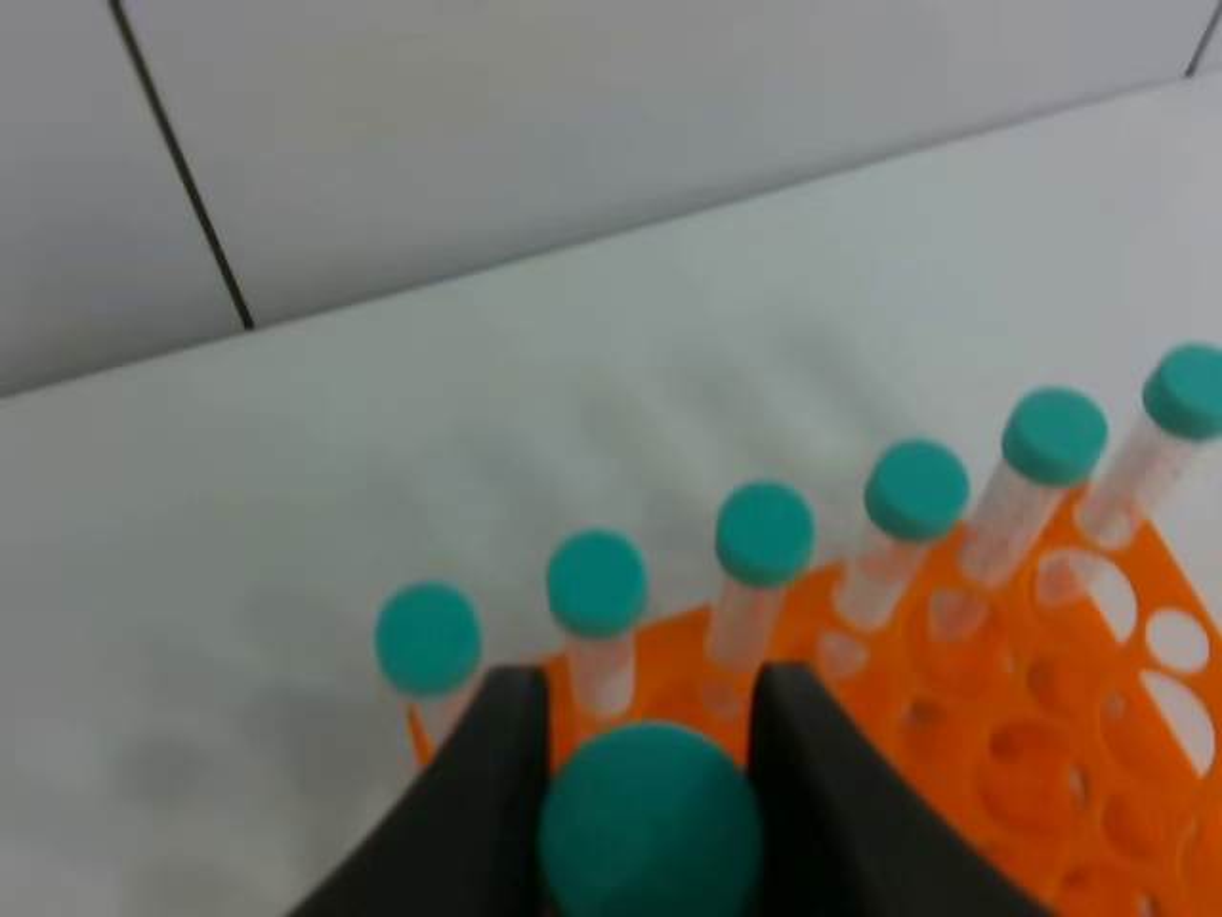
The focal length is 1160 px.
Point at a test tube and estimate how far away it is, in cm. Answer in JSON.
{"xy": [426, 639], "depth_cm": 22.8}
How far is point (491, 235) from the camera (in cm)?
42.7
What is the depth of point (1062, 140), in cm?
47.2
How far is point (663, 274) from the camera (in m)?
0.43
